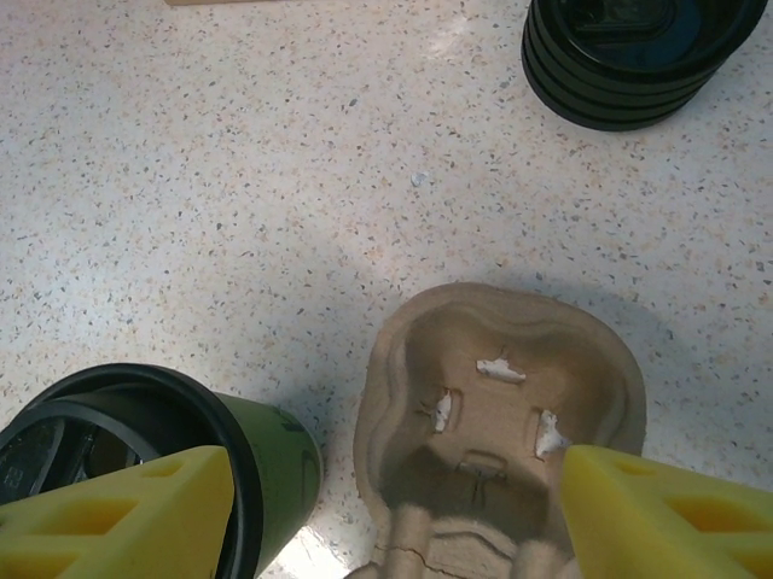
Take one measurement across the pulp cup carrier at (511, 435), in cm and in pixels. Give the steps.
Actual size ≈ 10.8 cm
Edge pixels: (355, 427), (643, 443)
Size in pixels = √((643 − 355)² + (443 − 427)²) = 288 px
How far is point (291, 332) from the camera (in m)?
0.249
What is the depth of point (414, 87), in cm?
26.8
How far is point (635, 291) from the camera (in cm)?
22.2
